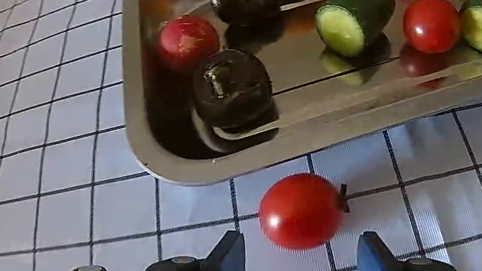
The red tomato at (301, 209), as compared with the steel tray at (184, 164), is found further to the right in the image.
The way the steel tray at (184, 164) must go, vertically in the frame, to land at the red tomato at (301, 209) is down.
